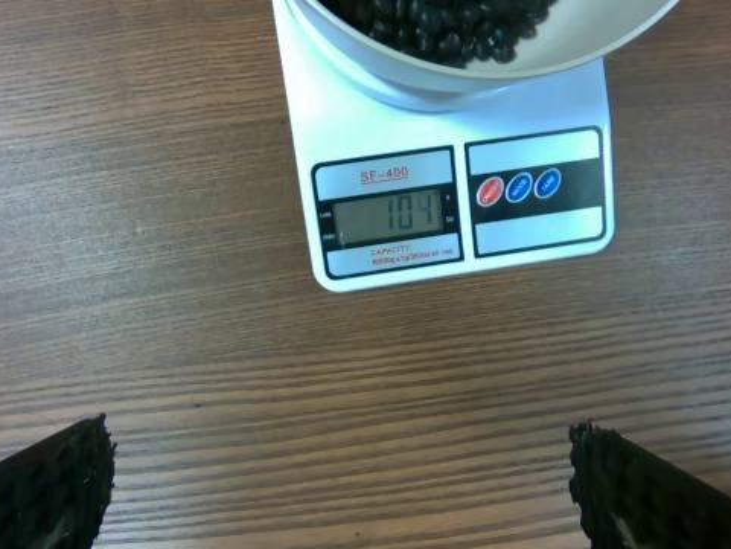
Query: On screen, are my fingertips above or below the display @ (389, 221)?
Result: below
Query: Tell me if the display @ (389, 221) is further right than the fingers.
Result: yes
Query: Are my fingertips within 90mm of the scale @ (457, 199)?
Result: no
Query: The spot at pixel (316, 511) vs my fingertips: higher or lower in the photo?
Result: lower
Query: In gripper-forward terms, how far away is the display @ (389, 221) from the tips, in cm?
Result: 15.4cm
